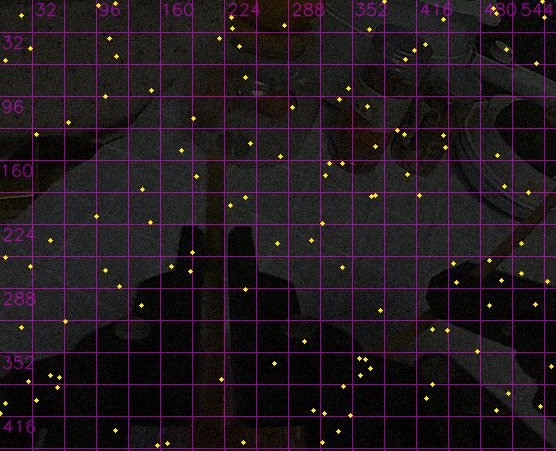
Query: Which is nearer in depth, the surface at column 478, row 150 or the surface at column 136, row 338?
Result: surface at column 136, row 338
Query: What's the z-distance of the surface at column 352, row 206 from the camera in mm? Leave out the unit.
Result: 436
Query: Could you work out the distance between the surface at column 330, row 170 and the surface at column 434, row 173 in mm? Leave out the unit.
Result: 136
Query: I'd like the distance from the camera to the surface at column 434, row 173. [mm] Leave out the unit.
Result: 500
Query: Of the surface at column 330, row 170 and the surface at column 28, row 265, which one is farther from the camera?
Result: surface at column 330, row 170
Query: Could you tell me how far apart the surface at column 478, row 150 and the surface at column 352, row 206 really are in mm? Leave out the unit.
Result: 173
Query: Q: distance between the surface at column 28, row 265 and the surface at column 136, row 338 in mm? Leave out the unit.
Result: 280
